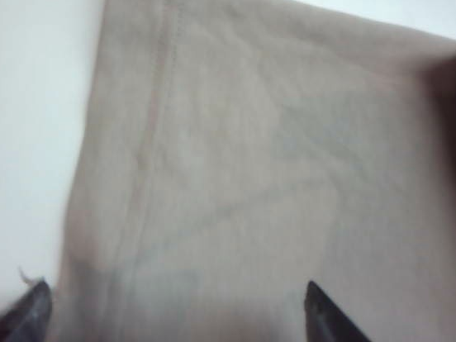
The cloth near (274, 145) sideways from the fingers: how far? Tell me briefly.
Looks like 3.2 centimetres right.

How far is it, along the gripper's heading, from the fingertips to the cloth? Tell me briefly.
5.8 centimetres in the pointing direction.

